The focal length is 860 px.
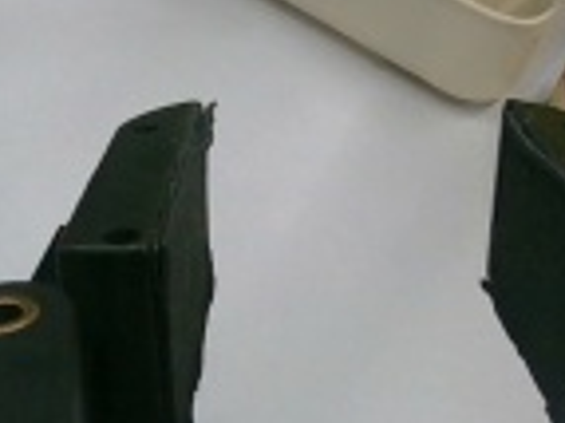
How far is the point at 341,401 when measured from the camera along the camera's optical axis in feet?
0.850

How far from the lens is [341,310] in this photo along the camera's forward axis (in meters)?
0.284

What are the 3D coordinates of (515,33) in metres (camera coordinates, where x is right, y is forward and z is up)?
(0.092, 0.337, 0.070)

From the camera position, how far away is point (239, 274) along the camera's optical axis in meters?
0.285

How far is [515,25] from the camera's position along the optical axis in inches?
13.14

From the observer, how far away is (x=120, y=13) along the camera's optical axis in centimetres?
37.2

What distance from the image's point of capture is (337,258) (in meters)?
0.300

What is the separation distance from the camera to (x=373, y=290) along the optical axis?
29.3 cm

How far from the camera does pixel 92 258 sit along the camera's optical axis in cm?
8.0

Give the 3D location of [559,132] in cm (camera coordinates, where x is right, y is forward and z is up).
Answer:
(3.3, 10.1, 0.9)

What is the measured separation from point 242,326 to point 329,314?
0.098 feet

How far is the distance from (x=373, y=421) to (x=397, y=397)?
13 mm

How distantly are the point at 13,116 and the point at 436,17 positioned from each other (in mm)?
169

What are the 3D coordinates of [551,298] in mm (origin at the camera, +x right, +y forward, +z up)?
(29, 93, -10)

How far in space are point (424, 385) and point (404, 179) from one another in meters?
0.094

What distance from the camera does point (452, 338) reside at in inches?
11.24

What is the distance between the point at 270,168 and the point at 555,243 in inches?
9.28

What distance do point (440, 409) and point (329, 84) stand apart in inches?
6.20
